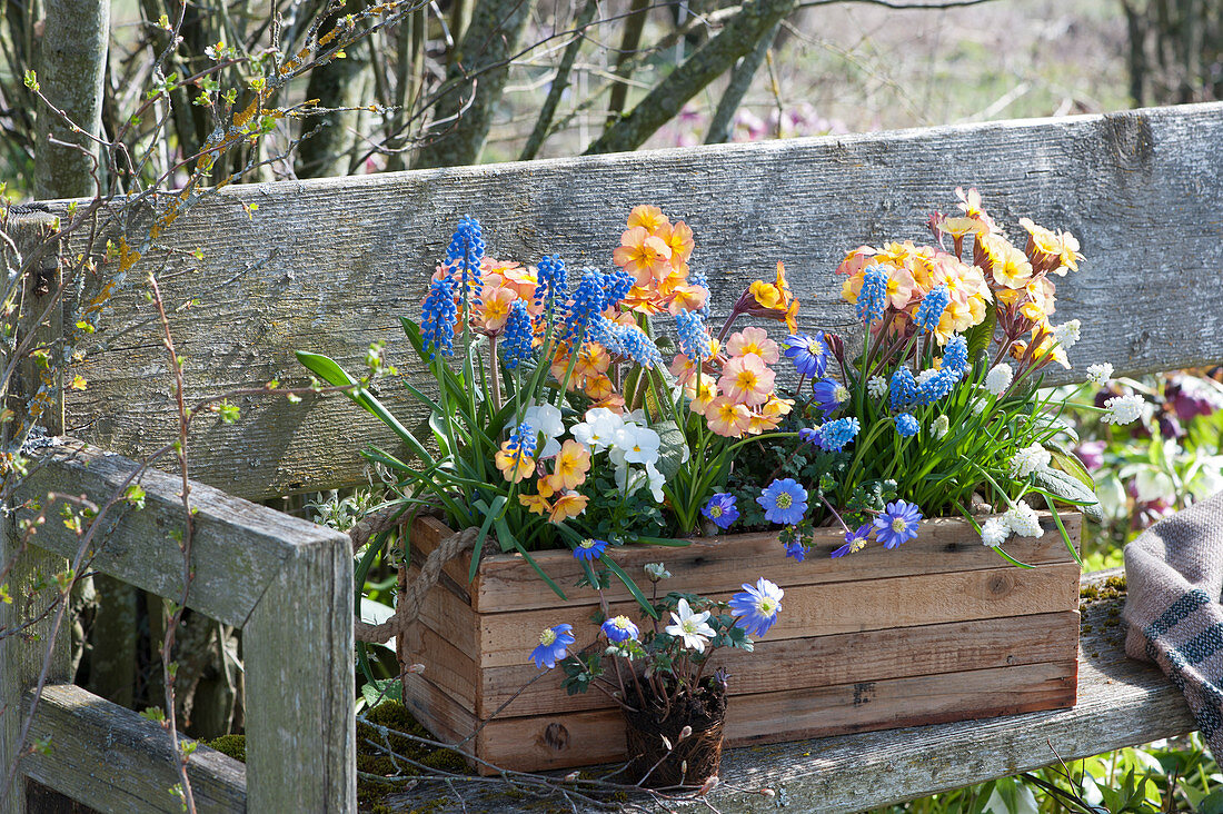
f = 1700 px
Query: With the gripper opened to 0.04 meters, will the wooden post seen at (304, 688) fit between the fingers? Write 1 for yes and 0 for no.
Result: 0
Query: With the gripper opened to 0.06 meters, will the small potted plant fit between the fingers? Write 1 for yes and 0 for no.
Result: 0
Query: what length is the wooden box planter
Report lengths in meters.
Result: 0.55
Query: In this image, which is closer: the wooden box planter or the wooden post seen at (304, 688)?
Result: wooden post
